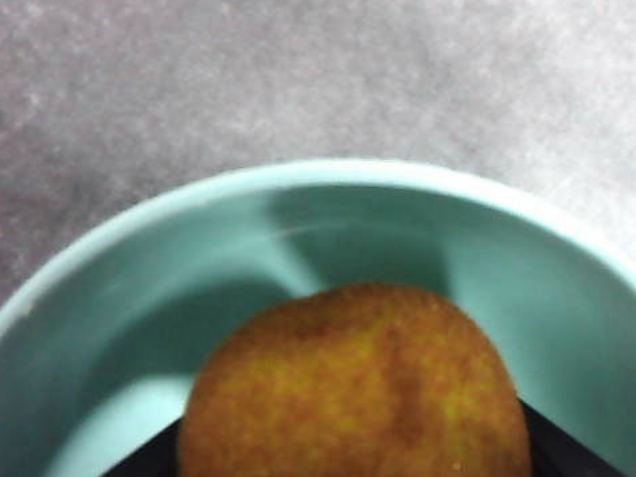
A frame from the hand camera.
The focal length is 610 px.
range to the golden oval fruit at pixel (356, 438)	75 millimeters
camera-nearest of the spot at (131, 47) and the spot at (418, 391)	the spot at (418, 391)
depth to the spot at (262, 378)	81 millimeters
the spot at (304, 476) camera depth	75 millimeters
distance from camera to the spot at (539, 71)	131 millimeters
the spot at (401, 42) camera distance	129 millimeters
